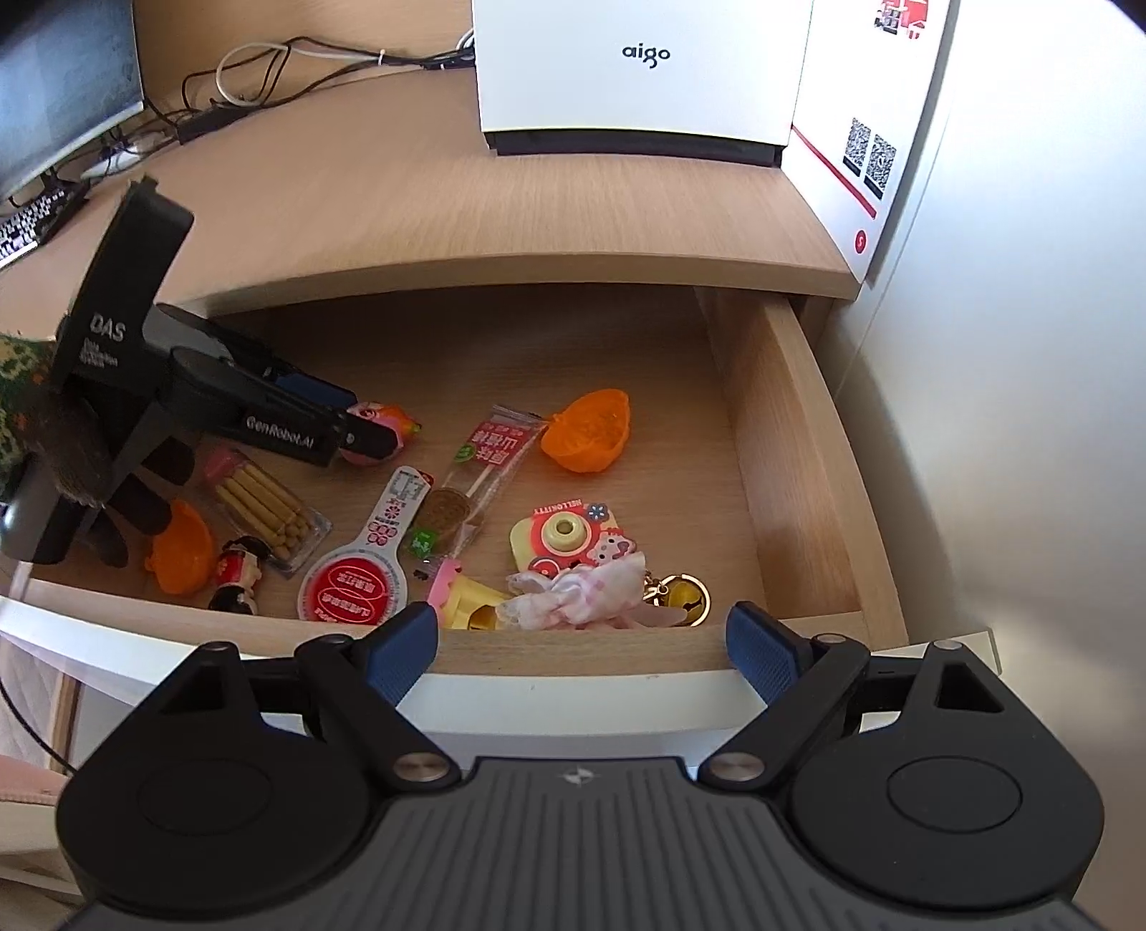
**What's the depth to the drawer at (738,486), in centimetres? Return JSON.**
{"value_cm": 29.0}

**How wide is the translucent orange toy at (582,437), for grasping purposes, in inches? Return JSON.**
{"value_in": 1.6}

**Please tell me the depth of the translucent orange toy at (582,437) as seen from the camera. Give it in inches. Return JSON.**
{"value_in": 11.5}

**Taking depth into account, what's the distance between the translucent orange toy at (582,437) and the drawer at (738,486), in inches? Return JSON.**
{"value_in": 3.6}

